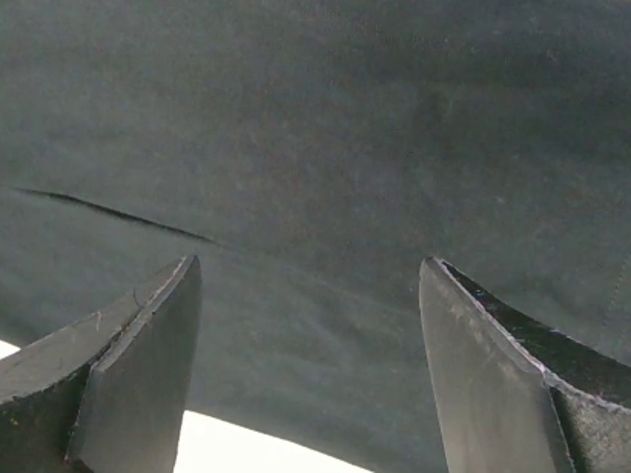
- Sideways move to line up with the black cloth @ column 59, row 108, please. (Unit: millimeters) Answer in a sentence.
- The left/right displacement of the black cloth @ column 59, row 108 relative to the tool tip is 96 millimeters to the left.
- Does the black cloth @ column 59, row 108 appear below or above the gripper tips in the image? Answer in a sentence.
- The black cloth @ column 59, row 108 appears above the gripper tips in the image.
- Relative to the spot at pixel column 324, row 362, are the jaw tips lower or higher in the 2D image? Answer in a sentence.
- In the 2D image, the jaw tips appear higher than the spot at pixel column 324, row 362.
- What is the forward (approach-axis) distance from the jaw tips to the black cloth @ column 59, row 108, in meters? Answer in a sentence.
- Measured along the approach axis, the fingertips are short of the black cloth @ column 59, row 108 by 0.091 meters.
